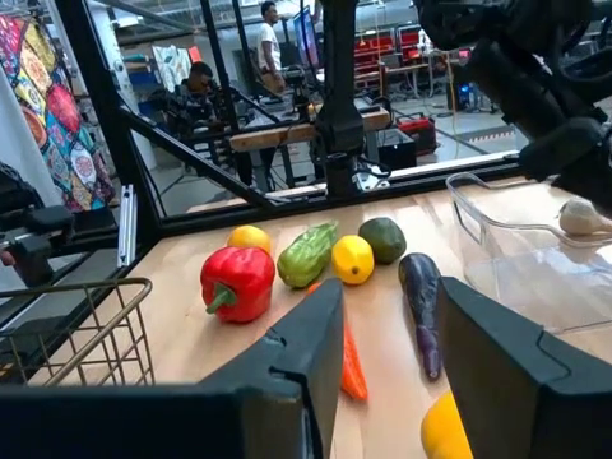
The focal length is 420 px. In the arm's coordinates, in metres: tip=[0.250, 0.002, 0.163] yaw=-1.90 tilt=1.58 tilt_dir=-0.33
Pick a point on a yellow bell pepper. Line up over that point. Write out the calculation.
Yellow bell pepper: at (444, 441)
Spot straight below the gripper: below the image
Offset right in the image ~ 0.021 m
Offset up in the image ~ 0.064 m
Image right, in the arm's axes = (cos(yaw), sin(yaw)) = (cos(-1.90), sin(-1.90)) = (-0.323, -0.946)
Image up, in the arm's axes = (-sin(yaw), cos(yaw)) = (0.946, -0.323)
Move = offset right * image right + offset up * image up = 0.021 * (-0.323, -0.946) + 0.064 * (0.946, -0.323) = (0.054, -0.041) m
Target = tip + move = (0.250, 0.002) + (0.054, -0.041) = (0.304, -0.039) m
Distance to move = sqrt(0.054**2 + (-0.041)**2) = 0.068 m
Lined up before the move (within 0.02 m)? 0.068 >= 0.02, so no
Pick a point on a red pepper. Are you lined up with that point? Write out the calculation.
Red pepper: at (237, 274)
Spot straight below the gripper: below the image
Offset right in the image ~ -0.136 m
Offset up in the image ~ 0.281 m
Image right, in the arm's axes = (cos(yaw), sin(yaw)) = (cos(-1.90), sin(-1.90)) = (-0.323, -0.946)
Image up, in the arm's axes = (-sin(yaw), cos(yaw)) = (0.946, -0.323)
Move = offset right * image right + offset up * image up = -0.136 * (-0.323, -0.946) + 0.281 * (0.946, -0.323) = (0.310, 0.038) m
Target = tip + move = (0.250, 0.002) + (0.310, 0.038) = (0.560, 0.040) m
Distance to move = sqrt(0.310**2 + 0.038**2) = 0.312 m
Lined up (within 0.02 m)? 0.312 >= 0.02, so no
